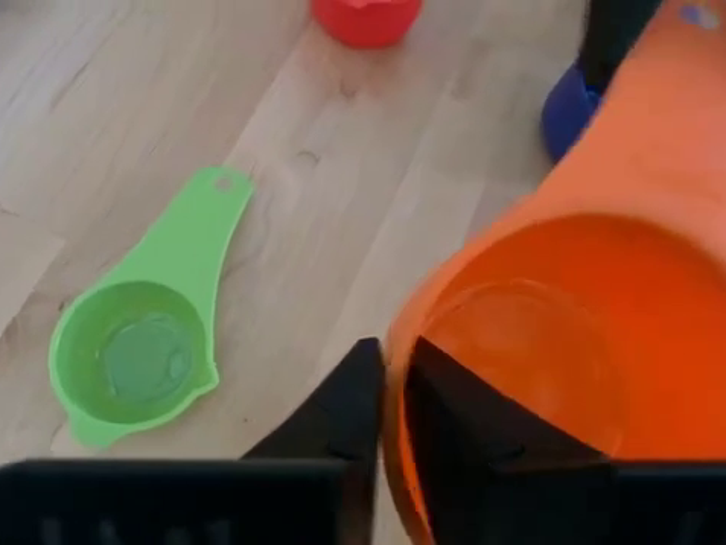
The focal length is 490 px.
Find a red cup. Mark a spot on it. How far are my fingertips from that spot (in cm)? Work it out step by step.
Where the fingertips would meet: at (392, 365), depth ≈ 11.0 cm
Red cup: at (367, 25), depth ≈ 28.4 cm
Forward = object depth - fingertip depth = 28.4 - 11.0 = 17.4 cm
Right of the fingertips ≈ 0.2 cm
Down from the fingertips ≈ -16.6 cm
Straight-line distance = sqrt(forward^2 + right^2 + down^2) = sqrt(17.4^2 + 0.2^2 + (-16.6)^2) = 24.0 cm
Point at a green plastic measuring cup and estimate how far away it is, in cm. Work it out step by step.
Location: (131, 356)
Edges: (117, 265), (213, 358)
Apparent size = sqrt((213 - 117)^2 + (358 - 265)^2) = 134 px
Actual size ≈ 5.9 cm
Depth = focal length * actual size / apparent size = 490 * 5.9 / 134 = 21.6 cm
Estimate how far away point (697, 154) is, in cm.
9.6
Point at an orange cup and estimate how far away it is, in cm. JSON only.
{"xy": [608, 306], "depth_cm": 11.6}
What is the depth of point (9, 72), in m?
0.263
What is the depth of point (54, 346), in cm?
19.9
